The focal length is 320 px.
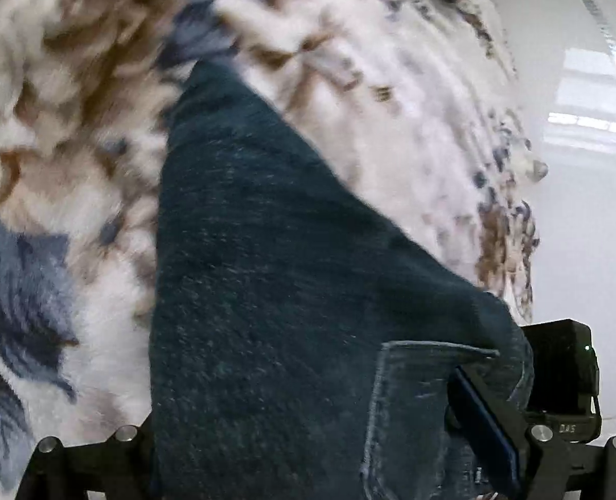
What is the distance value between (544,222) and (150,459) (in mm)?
683

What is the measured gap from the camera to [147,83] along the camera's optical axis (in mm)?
102

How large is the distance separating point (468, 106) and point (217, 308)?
34.1 centimetres

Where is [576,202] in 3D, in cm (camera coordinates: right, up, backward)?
(53.1, 11.1, -46.1)

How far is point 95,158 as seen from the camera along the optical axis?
0.091 metres

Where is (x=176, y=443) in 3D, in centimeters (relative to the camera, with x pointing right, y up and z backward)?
(-3.4, -4.7, -6.3)

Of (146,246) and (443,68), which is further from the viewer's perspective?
(443,68)

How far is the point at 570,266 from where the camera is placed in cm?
45.4

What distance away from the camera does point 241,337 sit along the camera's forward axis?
0.081 m

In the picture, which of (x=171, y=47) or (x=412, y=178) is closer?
(x=171, y=47)

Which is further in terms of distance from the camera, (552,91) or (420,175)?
(552,91)

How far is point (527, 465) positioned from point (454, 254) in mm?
207

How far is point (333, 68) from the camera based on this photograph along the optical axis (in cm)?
16.5

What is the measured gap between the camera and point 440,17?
0.928 feet

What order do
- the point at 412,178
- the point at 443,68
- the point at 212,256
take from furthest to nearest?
the point at 443,68
the point at 412,178
the point at 212,256

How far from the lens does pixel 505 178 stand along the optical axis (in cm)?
35.8

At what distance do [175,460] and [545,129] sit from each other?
0.784 metres

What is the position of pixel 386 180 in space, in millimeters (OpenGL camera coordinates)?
(47, 44, -188)

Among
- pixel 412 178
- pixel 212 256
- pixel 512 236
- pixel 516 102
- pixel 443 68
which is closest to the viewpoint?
pixel 212 256

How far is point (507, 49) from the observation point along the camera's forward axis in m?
0.500

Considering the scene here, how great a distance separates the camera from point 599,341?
384 millimetres

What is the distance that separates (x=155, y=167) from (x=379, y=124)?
0.456 ft
